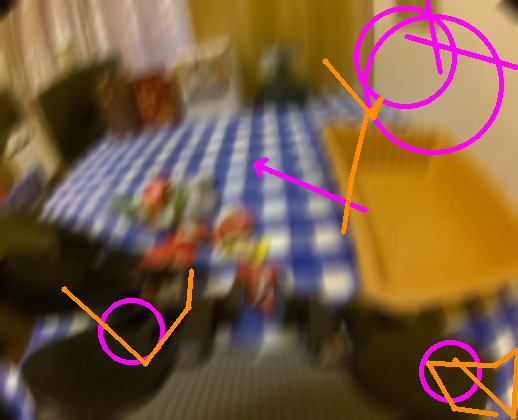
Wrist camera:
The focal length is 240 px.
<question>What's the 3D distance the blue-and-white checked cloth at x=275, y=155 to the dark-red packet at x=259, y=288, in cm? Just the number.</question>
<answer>30.8</answer>
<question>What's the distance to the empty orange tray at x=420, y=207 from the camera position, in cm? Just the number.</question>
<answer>26.8</answer>
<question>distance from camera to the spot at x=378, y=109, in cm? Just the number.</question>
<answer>53.0</answer>
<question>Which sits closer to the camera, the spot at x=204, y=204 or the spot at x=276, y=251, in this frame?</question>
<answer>spot at x=276, y=251</answer>
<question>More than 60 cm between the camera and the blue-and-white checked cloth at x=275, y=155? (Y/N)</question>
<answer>N.</answer>
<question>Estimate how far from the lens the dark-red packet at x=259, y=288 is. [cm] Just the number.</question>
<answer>13.6</answer>
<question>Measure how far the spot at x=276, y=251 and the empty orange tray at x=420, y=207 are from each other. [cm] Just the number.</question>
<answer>20.4</answer>
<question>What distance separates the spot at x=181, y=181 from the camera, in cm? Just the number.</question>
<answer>34.5</answer>
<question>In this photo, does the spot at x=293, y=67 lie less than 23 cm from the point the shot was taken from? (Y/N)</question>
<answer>N.</answer>
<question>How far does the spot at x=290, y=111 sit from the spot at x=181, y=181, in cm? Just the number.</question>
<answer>35.6</answer>
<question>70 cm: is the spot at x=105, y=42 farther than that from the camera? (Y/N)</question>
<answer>Y.</answer>
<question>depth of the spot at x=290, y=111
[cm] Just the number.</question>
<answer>55.1</answer>
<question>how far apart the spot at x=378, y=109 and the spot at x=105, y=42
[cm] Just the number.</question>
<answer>166.7</answer>
